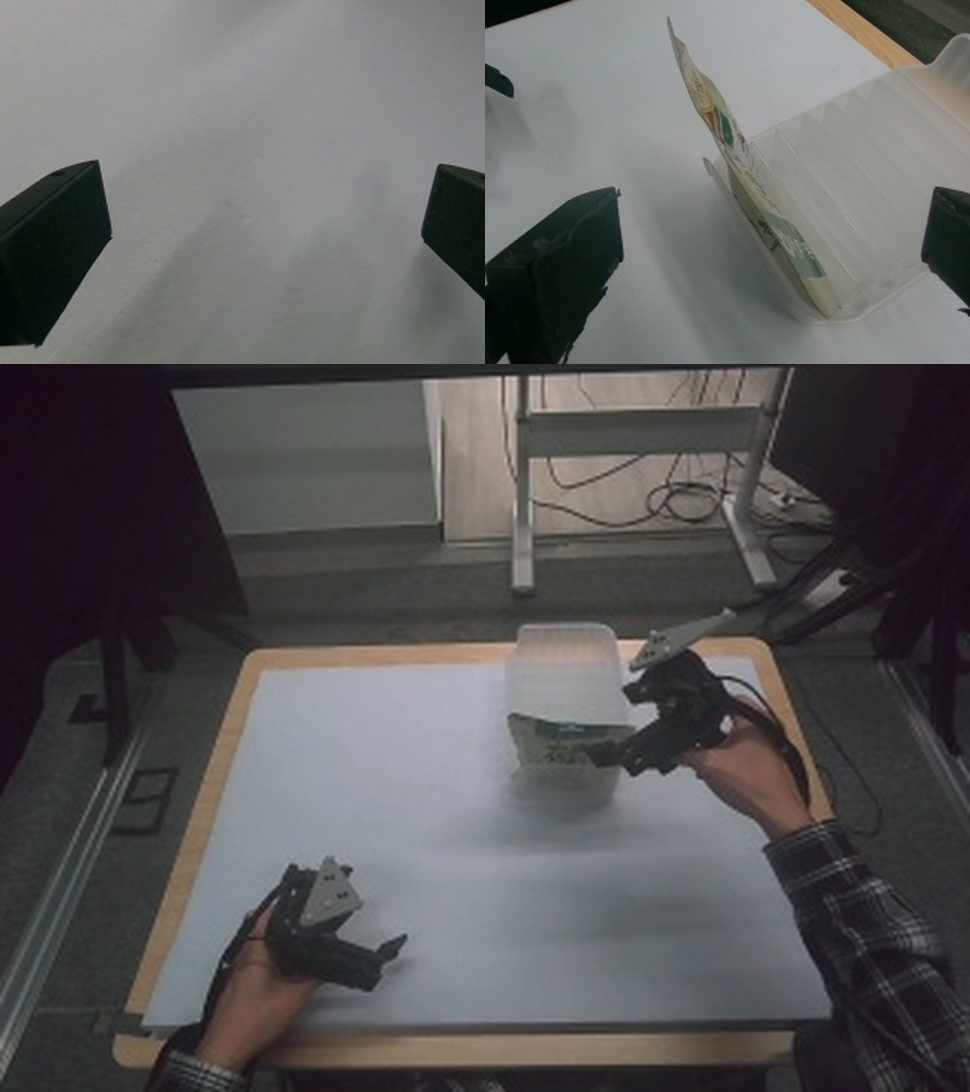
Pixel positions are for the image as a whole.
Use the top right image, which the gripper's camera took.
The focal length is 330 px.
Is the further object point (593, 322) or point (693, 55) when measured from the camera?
point (693, 55)

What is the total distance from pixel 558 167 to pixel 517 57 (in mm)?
175

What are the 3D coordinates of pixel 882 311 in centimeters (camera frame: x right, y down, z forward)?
(11.6, 9.6, 23.9)

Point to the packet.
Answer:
(726, 143)

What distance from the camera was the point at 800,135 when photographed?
0.278m

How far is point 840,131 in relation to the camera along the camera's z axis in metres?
0.272

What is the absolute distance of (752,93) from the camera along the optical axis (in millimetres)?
350

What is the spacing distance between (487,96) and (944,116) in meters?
0.445

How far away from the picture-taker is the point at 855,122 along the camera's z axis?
0.879 ft

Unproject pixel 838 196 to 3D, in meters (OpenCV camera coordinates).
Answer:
(0.095, 0.012, 0.277)

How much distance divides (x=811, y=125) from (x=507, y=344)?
246 millimetres

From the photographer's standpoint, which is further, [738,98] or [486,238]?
[738,98]

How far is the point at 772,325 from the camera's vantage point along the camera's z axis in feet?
0.784

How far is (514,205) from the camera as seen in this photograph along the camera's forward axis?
298mm

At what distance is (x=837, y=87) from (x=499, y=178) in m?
0.345

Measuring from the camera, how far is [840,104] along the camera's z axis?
267 millimetres

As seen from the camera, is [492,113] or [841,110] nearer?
[841,110]

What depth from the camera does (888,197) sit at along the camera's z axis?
26.3cm
